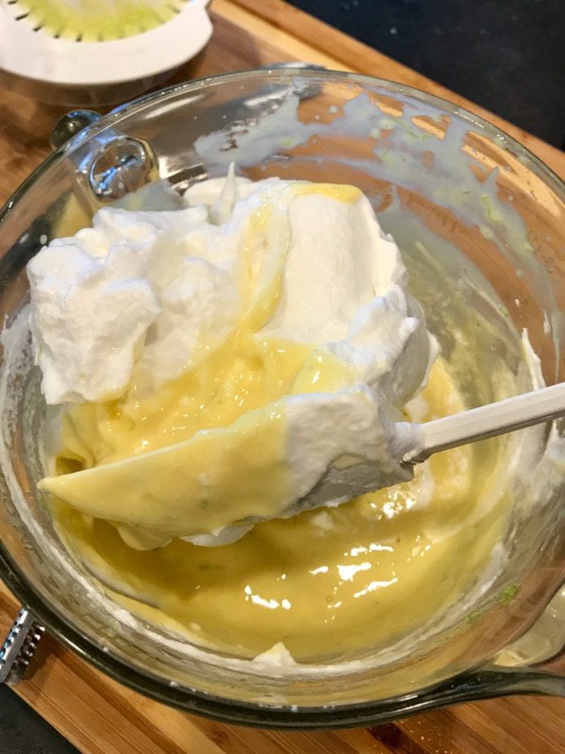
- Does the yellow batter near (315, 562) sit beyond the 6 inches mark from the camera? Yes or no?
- yes
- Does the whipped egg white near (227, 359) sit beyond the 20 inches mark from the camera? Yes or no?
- no
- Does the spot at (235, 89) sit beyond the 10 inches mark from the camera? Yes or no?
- yes
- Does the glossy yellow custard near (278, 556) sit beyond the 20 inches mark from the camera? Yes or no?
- no
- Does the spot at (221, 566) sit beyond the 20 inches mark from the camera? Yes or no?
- no
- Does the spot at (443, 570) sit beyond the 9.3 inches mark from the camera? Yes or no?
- yes
